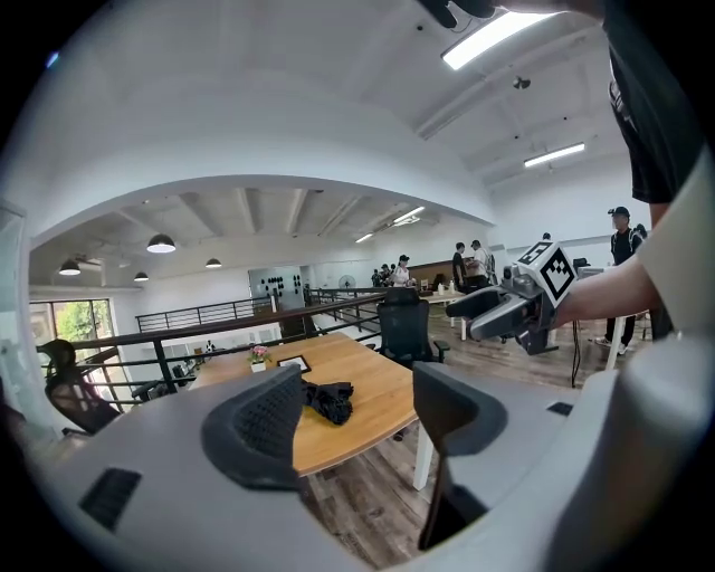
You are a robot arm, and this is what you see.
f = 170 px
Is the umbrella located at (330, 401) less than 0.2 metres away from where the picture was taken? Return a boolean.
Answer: False
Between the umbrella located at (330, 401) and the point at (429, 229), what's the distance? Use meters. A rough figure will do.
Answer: About 5.6 metres
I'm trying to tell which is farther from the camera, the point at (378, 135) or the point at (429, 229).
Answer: The point at (429, 229)
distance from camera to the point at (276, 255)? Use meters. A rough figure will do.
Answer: About 5.7 metres
